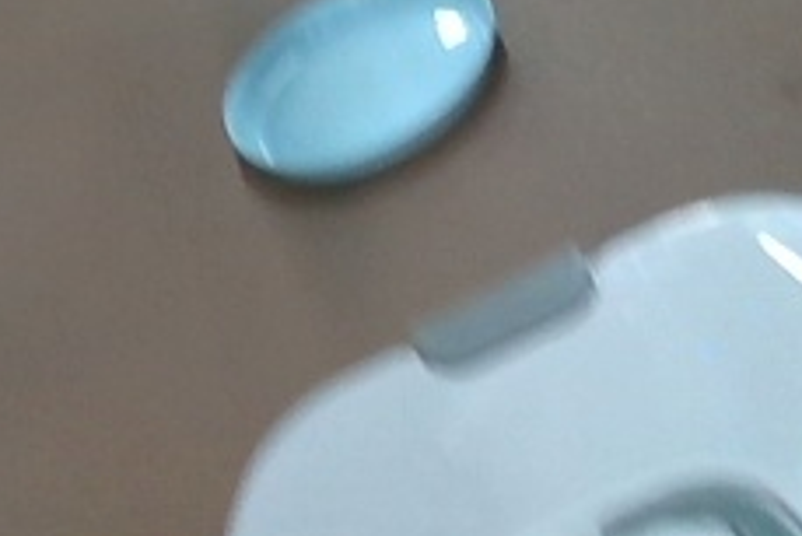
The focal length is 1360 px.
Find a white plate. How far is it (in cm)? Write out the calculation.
Position in the image: (386, 57)
Edges: (235, 148), (487, 4)
Apparent size = √((487 − 235)² + (148 − 4)²) = 290 px
Actual size ≈ 18.3 cm
Depth = focal length × actual size ÷ apparent size = 1360 × 18.3 ÷ 290 = 85.8 cm
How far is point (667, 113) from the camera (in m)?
0.74
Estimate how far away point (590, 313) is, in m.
0.45
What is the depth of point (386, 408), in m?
0.47
